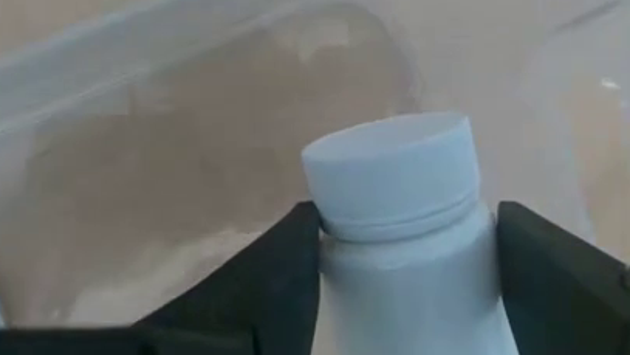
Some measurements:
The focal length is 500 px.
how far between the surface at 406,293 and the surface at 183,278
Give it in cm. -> 8.8 cm
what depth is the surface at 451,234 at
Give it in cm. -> 8.8 cm
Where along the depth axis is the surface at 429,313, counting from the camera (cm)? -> 8.8 cm
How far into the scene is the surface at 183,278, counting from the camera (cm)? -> 15.6 cm
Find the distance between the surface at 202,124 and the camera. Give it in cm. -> 14.7 cm
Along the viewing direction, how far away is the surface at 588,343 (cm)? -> 6.4 cm
